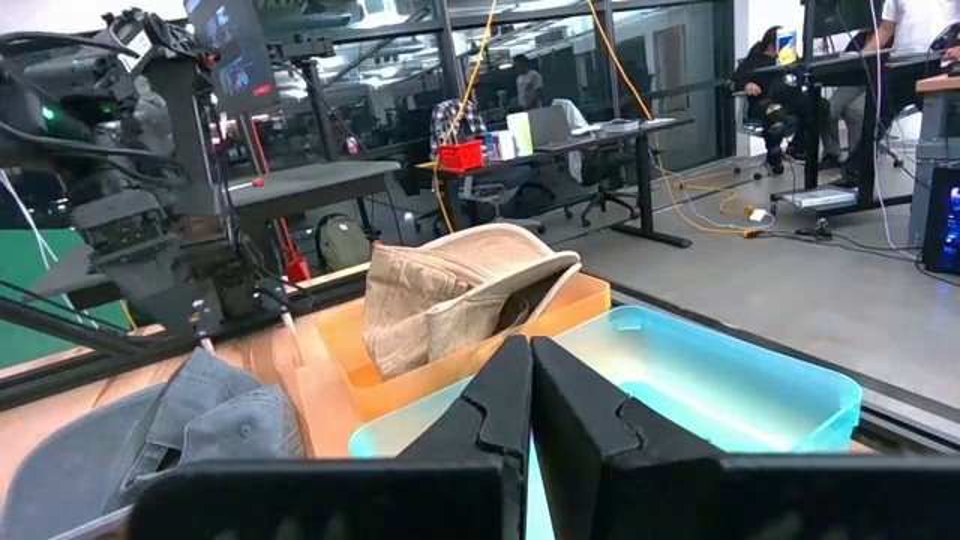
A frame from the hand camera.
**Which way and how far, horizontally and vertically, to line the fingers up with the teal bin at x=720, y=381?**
It needs 159 millimetres right and 149 millimetres down.

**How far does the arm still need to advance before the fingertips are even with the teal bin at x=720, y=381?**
212 millimetres.

